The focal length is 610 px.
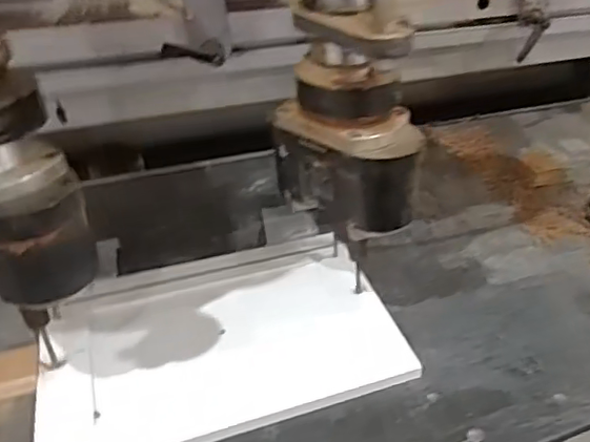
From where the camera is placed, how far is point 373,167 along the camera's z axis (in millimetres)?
477

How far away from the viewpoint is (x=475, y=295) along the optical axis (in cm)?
57.5

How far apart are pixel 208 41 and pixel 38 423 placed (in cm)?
43.9

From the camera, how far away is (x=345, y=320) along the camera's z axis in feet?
1.796

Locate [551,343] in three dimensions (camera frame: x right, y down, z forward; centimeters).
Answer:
(23.0, 11.1, 51.2)

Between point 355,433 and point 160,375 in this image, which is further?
point 160,375

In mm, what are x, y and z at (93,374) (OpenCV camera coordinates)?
(-158, 124, 516)

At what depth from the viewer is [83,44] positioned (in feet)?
2.280

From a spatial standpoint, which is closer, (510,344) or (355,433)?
(355,433)

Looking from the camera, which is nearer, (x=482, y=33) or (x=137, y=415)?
(x=137, y=415)

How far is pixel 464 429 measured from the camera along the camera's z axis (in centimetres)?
44.2

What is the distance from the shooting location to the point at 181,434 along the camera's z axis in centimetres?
46.7

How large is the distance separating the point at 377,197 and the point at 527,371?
7.62 inches

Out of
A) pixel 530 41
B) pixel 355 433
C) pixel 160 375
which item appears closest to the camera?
pixel 355 433

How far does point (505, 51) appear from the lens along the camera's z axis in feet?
2.815

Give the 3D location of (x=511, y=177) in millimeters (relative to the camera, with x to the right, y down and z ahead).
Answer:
(279, -56, 751)

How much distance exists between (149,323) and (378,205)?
0.757 ft

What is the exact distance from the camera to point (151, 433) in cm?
46.7

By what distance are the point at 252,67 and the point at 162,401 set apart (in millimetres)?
417

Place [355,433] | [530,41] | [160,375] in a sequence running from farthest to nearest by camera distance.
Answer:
[530,41] → [160,375] → [355,433]

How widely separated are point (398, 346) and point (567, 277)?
20.8cm

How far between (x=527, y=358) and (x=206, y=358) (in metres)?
0.274

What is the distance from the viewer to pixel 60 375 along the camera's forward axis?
1.684 ft
